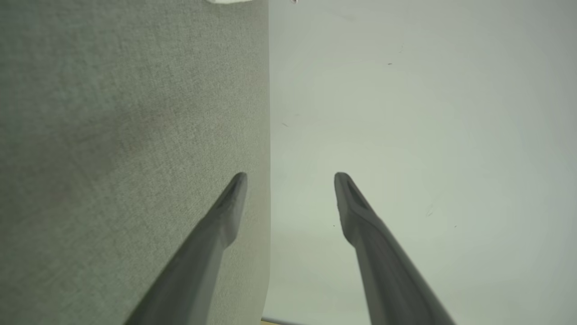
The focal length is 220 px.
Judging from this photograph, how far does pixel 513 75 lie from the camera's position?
1.457ft

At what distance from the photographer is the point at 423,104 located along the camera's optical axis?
20.32 inches

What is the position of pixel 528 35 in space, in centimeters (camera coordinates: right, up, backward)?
(47.9, 23.8, -40.3)

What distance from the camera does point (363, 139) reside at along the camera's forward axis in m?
0.592

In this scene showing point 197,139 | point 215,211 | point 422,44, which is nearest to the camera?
point 215,211

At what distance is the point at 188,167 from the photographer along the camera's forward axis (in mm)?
152

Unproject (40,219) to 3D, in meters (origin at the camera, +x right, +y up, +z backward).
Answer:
(-0.091, -0.024, -0.078)

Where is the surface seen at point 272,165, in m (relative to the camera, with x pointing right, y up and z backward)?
(-0.043, -0.031, -0.695)

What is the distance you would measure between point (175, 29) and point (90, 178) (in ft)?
0.285

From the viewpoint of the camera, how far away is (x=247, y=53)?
0.223 metres

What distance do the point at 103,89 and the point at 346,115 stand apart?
1.754 ft

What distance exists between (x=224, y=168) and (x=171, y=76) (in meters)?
0.098

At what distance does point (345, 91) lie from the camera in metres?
0.535

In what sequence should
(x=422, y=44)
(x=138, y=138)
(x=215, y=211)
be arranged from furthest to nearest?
1. (x=422, y=44)
2. (x=138, y=138)
3. (x=215, y=211)

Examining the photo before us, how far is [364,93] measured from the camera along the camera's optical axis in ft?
1.737

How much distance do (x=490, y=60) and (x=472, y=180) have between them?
0.323 meters

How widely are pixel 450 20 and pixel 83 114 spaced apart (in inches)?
23.02

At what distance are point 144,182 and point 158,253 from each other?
0.176ft

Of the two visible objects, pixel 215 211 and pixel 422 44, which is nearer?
pixel 215 211

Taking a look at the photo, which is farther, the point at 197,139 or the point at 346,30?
the point at 346,30

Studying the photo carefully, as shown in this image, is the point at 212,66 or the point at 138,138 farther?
the point at 212,66

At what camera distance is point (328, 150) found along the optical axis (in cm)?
63.0

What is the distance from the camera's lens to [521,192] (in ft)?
1.908
